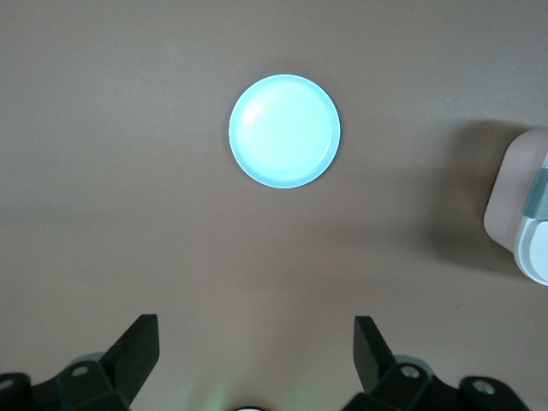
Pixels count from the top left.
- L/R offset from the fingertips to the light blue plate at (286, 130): right by 26 mm
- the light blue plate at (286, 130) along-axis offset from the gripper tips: 411 mm
